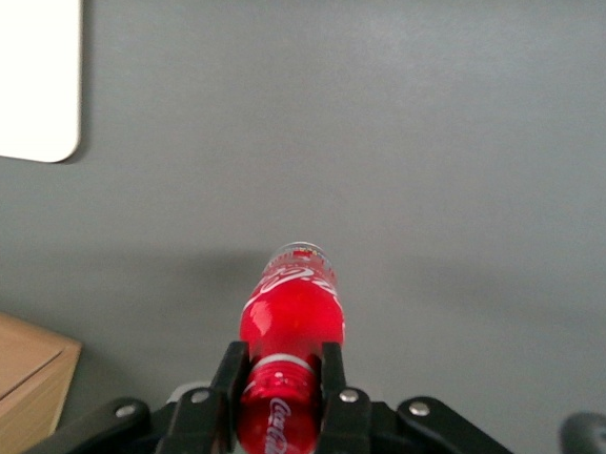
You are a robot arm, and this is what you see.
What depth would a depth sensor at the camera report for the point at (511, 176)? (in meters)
0.469 m.
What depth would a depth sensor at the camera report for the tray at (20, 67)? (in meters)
0.457 m.
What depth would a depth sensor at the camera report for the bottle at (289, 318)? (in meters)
0.161 m.
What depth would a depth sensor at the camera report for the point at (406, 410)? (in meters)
0.102 m.
